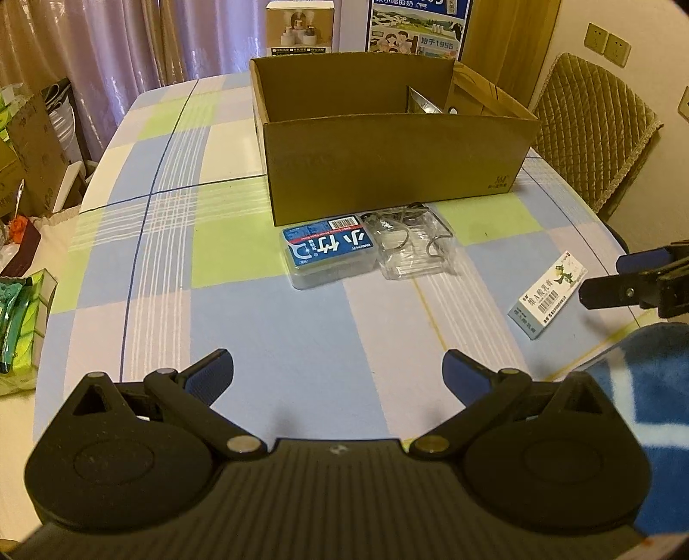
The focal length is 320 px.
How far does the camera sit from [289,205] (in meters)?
0.299

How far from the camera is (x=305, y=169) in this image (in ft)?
0.879

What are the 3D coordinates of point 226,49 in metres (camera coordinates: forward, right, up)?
(1.014, -0.492, 0.978)

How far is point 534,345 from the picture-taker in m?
0.259

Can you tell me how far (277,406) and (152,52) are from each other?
1.488 m

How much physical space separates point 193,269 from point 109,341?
0.351ft

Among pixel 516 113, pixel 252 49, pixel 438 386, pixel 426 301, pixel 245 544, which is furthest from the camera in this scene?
pixel 252 49

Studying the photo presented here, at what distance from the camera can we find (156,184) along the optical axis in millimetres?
347

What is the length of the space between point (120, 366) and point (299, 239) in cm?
19.2

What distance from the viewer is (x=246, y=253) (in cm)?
29.5

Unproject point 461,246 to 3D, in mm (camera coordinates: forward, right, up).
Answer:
(322, 124, 39)

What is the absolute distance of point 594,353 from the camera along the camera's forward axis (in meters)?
0.255

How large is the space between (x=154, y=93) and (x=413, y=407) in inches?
29.58

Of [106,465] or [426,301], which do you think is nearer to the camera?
[106,465]

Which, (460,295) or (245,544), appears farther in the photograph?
(460,295)

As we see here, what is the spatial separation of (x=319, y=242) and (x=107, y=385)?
213 millimetres

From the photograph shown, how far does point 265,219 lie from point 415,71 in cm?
31.6

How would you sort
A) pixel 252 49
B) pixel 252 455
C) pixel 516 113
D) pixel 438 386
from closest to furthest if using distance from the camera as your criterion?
pixel 252 455 < pixel 438 386 < pixel 516 113 < pixel 252 49

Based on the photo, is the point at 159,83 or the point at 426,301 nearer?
the point at 426,301

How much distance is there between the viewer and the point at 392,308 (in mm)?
273

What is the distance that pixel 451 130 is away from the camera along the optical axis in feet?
0.883

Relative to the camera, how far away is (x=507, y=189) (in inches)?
14.94

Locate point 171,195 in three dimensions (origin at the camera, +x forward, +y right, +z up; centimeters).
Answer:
(33.6, -20.7, 10.6)
